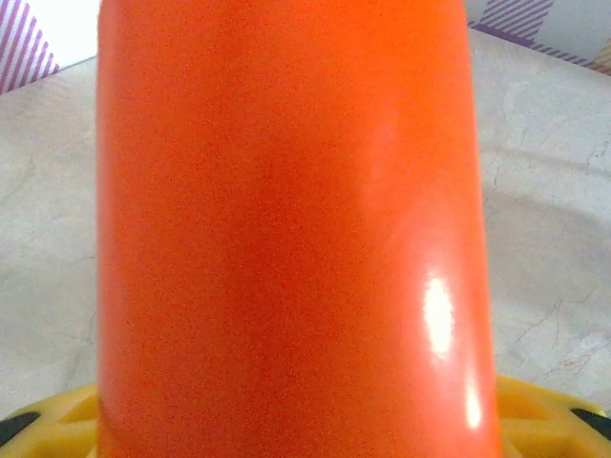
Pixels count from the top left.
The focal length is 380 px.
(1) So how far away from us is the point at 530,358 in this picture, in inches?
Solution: ~9.7 inches
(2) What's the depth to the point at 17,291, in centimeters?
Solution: ~25.6 centimeters
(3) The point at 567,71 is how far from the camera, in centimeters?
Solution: ~49.4 centimeters
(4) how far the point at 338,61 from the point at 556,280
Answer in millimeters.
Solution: ~310 millimeters
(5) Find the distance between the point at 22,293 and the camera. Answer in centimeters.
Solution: ~25.6 centimeters
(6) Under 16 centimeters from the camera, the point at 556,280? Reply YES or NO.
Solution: NO
